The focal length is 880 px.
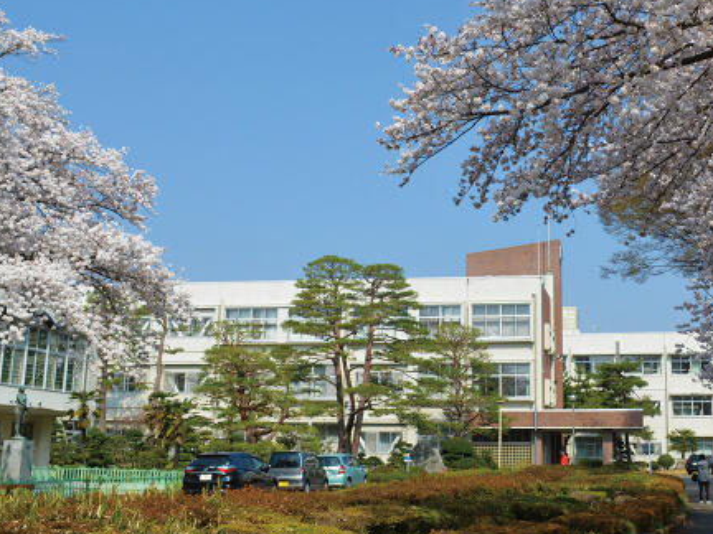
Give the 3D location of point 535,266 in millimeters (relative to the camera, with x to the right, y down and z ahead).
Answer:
(13671, -61, 66521)

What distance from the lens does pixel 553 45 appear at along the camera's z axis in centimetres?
870

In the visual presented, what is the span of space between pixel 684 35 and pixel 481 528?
19.4 feet

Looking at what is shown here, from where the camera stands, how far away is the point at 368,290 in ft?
155

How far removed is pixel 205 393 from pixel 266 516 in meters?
39.5

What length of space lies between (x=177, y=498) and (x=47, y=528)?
2.69 m

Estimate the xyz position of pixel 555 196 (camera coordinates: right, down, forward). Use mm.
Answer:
(2420, -854, 10585)

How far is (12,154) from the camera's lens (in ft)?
58.3

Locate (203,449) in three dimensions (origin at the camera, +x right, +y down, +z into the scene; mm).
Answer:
(-7556, 9092, 44781)

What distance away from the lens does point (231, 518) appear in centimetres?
873

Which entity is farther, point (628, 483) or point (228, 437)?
point (228, 437)

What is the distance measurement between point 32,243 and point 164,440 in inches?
1092

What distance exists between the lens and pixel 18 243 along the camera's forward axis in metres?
17.7

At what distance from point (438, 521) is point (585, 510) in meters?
3.35

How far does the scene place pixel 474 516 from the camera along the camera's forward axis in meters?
12.0

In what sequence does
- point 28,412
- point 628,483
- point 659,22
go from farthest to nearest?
point 28,412 > point 628,483 > point 659,22

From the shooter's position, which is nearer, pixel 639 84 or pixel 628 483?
pixel 639 84

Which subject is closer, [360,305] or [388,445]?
[360,305]

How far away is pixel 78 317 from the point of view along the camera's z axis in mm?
16722

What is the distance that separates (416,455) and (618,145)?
107ft

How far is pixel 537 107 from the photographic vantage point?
8.87m

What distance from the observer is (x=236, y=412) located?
4582cm

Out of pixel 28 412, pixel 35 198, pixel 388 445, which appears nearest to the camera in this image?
pixel 35 198
